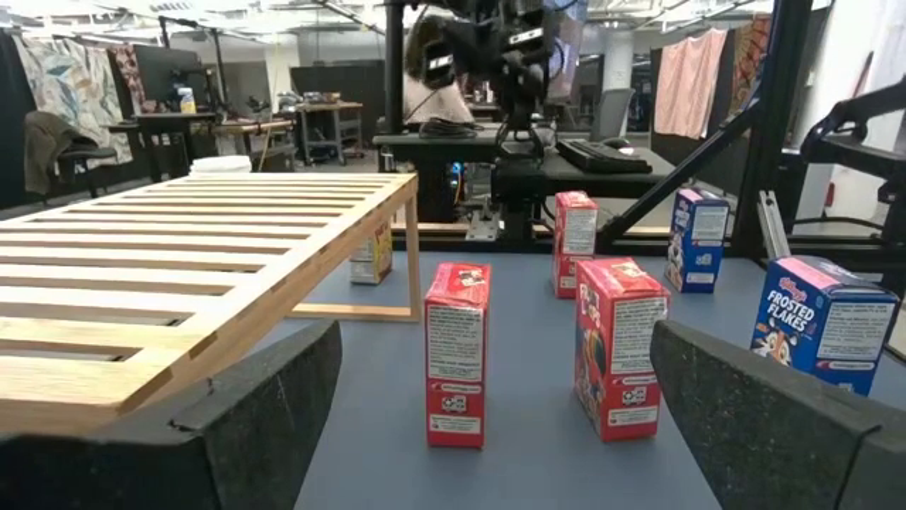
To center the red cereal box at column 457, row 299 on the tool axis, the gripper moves 10 mm left and 72 mm down.
